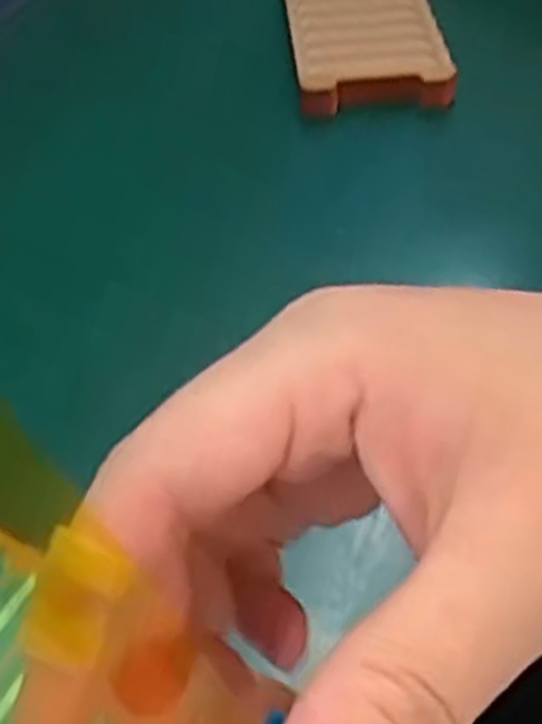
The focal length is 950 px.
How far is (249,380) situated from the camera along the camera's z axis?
153 millimetres

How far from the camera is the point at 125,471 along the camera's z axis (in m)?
0.15

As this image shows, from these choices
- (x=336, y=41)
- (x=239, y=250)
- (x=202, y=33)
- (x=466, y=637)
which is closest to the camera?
(x=466, y=637)

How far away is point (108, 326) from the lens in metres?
0.64

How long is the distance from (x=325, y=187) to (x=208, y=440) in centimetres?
48.5

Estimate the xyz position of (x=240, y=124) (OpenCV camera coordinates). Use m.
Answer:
(-0.019, -0.151, 0.594)

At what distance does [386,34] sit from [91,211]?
23.7 cm

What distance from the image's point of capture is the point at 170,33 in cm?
55.6

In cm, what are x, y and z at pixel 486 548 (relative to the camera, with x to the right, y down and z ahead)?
(3.2, 2.8, 14.6)

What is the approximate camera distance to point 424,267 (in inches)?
25.37

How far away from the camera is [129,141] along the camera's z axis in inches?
23.23

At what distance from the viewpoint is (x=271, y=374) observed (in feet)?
0.50

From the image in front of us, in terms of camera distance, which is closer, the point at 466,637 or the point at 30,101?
the point at 466,637

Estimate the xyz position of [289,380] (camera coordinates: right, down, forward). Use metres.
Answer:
(0.003, 0.003, 0.153)

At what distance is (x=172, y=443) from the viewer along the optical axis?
0.496 ft

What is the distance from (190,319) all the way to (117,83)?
167mm

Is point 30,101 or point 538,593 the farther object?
point 30,101

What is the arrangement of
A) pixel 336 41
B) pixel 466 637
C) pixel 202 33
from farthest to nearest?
pixel 202 33, pixel 336 41, pixel 466 637

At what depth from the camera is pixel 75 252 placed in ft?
2.01

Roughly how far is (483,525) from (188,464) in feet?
0.15

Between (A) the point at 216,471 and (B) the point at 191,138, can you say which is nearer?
(A) the point at 216,471

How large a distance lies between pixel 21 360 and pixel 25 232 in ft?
0.29
